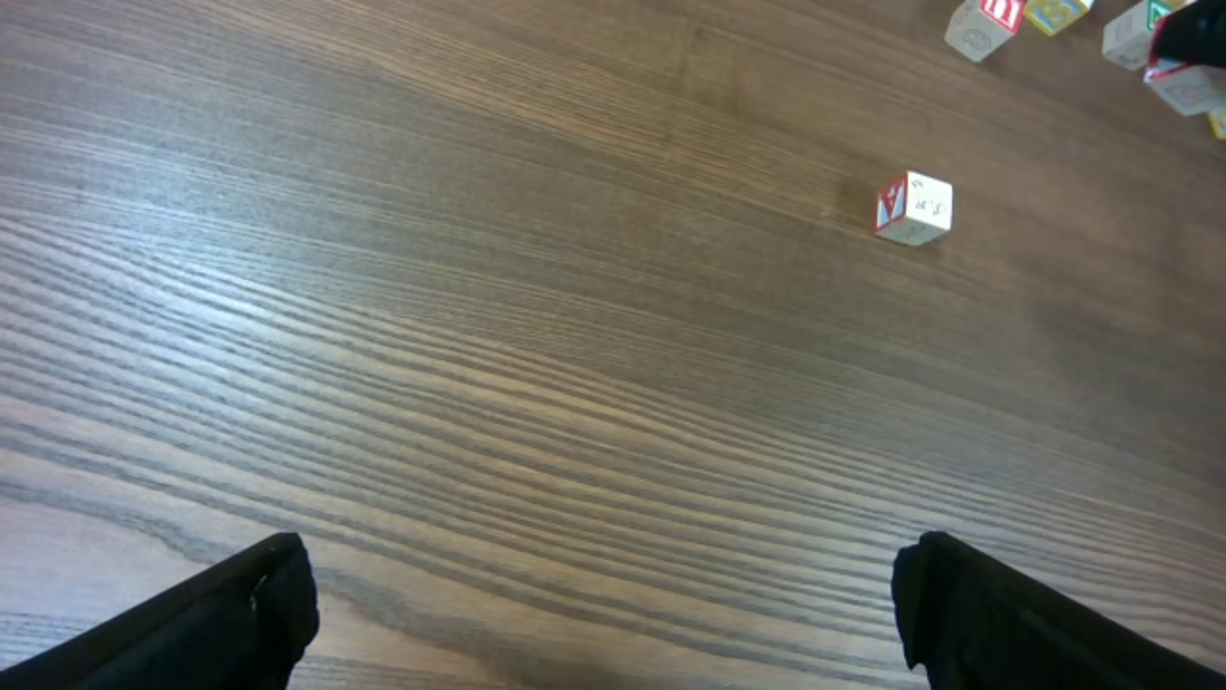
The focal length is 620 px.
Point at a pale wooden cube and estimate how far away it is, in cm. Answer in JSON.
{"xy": [916, 200], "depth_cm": 34.8}
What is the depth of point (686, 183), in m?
0.349
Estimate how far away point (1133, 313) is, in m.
0.413
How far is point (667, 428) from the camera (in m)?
0.318
